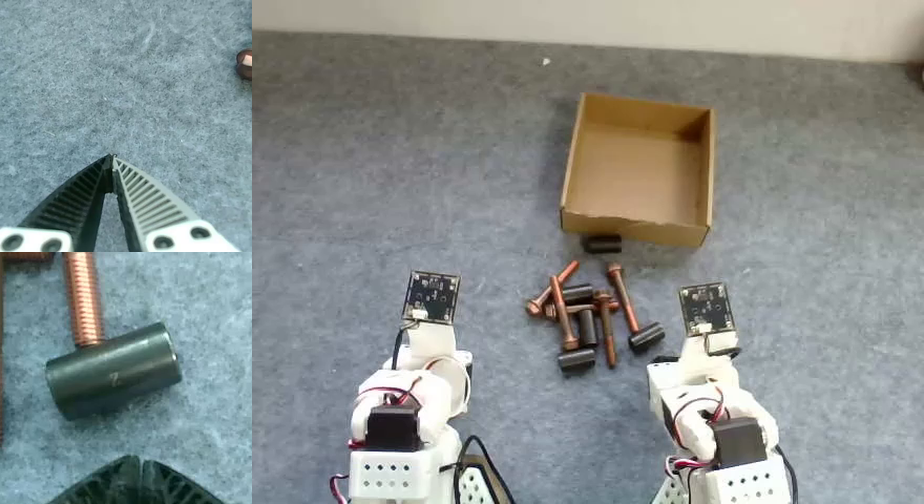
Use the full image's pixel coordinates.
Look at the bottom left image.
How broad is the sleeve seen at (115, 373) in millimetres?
17 mm
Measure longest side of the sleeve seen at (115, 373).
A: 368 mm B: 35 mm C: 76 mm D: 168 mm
B
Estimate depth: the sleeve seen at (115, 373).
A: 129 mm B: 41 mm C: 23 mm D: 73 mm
A
